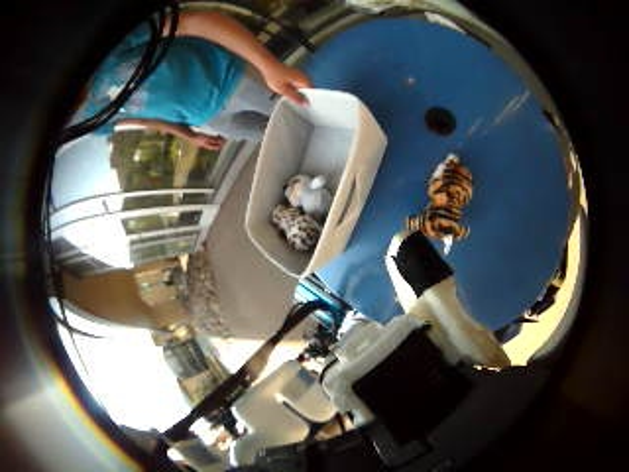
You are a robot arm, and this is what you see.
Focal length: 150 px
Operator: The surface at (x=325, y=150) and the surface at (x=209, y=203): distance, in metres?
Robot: 2.893
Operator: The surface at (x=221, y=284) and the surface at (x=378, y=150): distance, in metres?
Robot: 4.157
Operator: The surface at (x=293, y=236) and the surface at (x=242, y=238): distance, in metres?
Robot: 2.196
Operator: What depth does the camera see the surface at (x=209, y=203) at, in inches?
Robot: 95.9
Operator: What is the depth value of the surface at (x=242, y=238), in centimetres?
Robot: 224.7
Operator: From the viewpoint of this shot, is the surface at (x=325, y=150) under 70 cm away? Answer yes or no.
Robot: Yes
